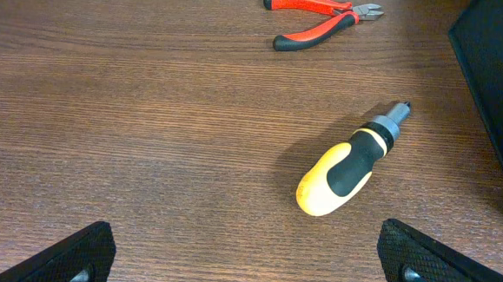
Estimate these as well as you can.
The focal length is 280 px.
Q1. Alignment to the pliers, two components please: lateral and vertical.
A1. The move is 9.0 centimeters right and 6.0 centimeters up.

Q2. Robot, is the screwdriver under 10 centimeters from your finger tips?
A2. yes

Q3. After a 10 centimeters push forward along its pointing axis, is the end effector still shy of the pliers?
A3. yes

